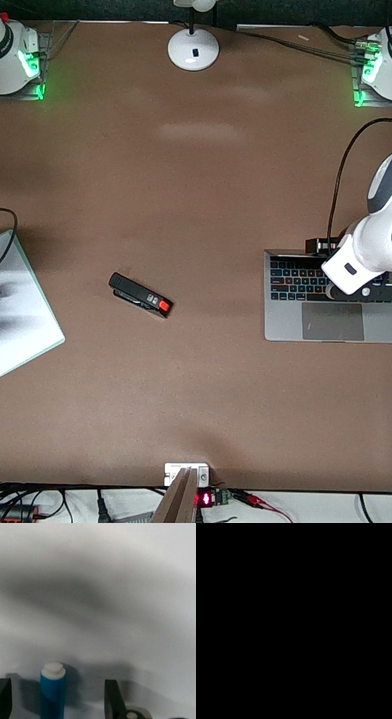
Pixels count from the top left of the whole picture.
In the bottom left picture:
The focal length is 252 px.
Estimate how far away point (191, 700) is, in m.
0.168
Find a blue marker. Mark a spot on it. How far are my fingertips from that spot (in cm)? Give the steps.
Where the fingertips would meet: pixel (59, 692), depth ~ 16.4 cm
Blue marker: pixel (52, 717), depth ~ 15.9 cm
Forward = object depth - fingertip depth = 15.9 - 16.4 = -0.5 cm
Right of the fingertips ~ -0.4 cm
Down from the fingertips ~ 1.4 cm
Straight-line distance = sqrt(forward**2 + right**2 + down**2) = sqrt((-0.5)**2 + (-0.4)**2 + 1.4**2) = 1.5 cm
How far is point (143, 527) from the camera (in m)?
0.145
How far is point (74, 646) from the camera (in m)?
0.159
